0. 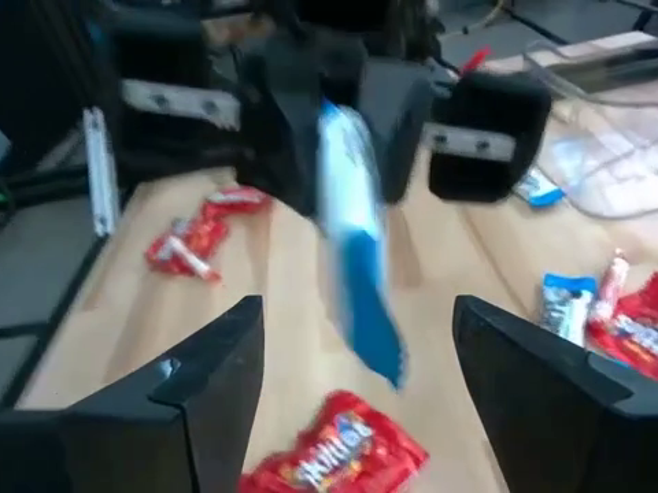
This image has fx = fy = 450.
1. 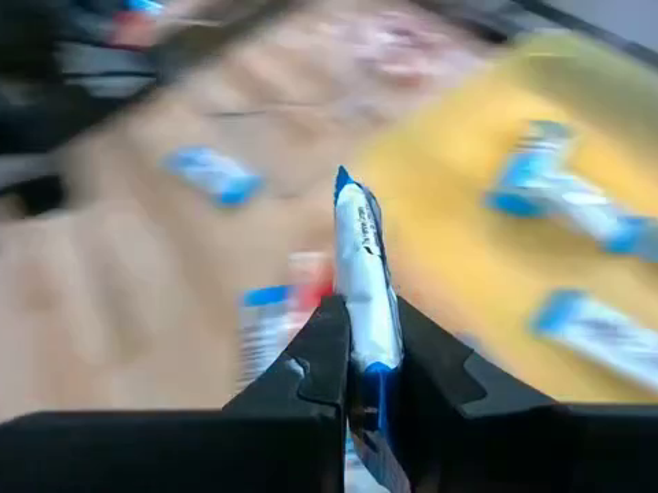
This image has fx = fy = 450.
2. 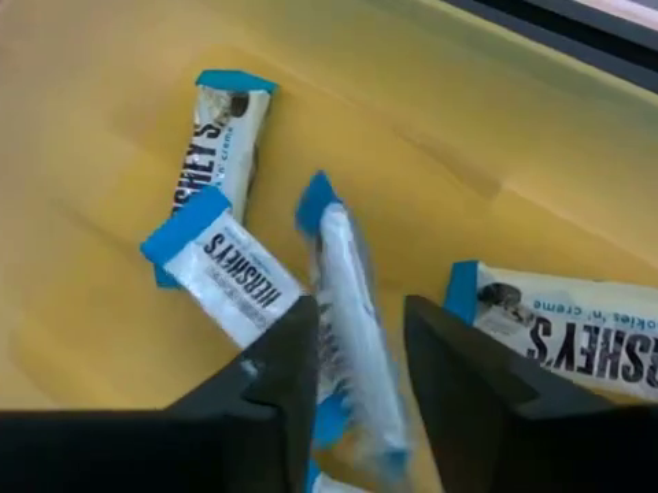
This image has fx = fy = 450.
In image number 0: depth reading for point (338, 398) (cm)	27.9
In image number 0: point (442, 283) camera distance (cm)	34.7
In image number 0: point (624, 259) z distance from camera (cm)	32.2
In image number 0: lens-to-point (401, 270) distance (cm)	36.8
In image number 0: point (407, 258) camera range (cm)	37.8
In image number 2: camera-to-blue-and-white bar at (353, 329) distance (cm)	13.4
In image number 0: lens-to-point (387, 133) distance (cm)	15.7
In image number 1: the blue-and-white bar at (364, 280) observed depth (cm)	9.8
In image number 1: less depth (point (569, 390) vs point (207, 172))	point (569, 390)
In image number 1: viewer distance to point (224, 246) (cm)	36.8
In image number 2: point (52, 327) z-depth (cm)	19.0
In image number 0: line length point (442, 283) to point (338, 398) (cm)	12.6
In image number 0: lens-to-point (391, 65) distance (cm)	17.7
